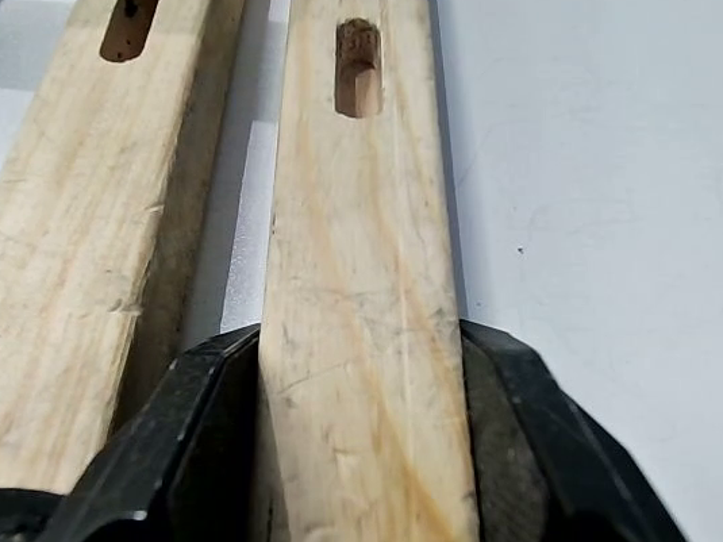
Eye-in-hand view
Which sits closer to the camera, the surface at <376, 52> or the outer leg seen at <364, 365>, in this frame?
The outer leg seen at <364, 365>.
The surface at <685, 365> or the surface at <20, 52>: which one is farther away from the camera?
The surface at <20, 52>.
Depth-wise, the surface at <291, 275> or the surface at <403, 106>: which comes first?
The surface at <291, 275>.
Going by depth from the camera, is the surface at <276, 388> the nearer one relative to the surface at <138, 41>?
Yes.
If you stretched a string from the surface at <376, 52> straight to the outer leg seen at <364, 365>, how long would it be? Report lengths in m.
Roughly 0.093 m.
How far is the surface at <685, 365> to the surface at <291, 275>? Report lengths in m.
Roughly 0.101 m.
